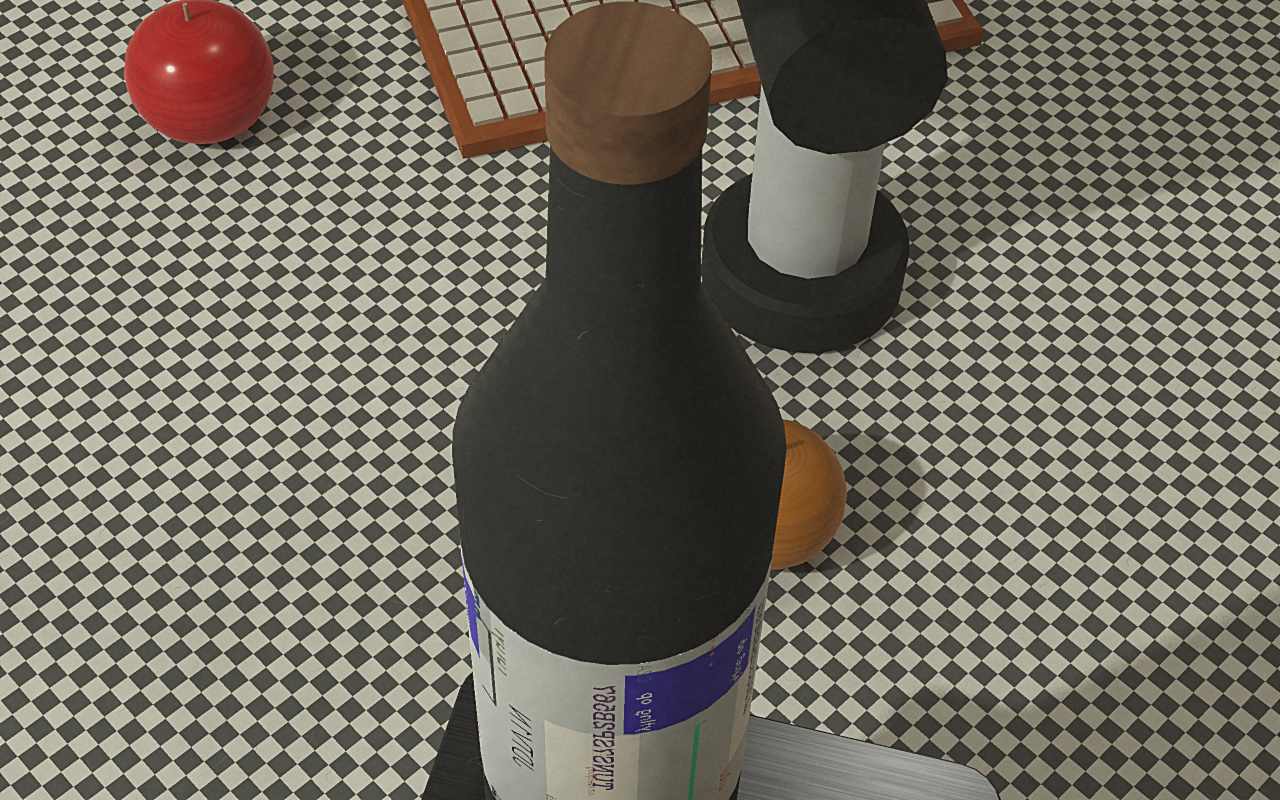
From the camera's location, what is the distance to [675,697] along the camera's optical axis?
0.448 metres

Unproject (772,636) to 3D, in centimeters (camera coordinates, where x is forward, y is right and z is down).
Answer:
(81.6, 5.8, 10.3)

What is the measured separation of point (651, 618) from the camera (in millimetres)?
415

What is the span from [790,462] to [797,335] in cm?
11.7

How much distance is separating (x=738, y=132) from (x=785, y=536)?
0.292 meters

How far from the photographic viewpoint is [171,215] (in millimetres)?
960

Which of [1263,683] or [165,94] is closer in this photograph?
[1263,683]

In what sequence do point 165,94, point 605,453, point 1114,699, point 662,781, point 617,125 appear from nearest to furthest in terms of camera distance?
point 617,125
point 605,453
point 662,781
point 1114,699
point 165,94

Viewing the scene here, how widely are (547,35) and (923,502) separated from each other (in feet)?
1.150

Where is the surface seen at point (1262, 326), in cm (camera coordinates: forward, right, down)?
(93.1, 31.0, -3.7)

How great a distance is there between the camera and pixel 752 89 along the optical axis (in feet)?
3.340

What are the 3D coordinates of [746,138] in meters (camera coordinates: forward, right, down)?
(1.004, 0.057, -0.140)

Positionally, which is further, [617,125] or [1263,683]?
[1263,683]

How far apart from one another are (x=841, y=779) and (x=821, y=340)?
1.171 feet

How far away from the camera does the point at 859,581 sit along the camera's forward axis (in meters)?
0.835

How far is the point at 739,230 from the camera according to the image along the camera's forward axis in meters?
0.915

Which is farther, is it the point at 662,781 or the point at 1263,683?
the point at 1263,683

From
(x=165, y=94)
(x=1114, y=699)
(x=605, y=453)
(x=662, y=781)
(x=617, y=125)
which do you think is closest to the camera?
(x=617, y=125)

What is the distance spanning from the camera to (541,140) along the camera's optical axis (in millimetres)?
995

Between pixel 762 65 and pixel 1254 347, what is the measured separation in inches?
12.14

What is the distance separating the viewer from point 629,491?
15.36 inches

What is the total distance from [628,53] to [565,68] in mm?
12

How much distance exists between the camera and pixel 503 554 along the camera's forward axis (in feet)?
1.346
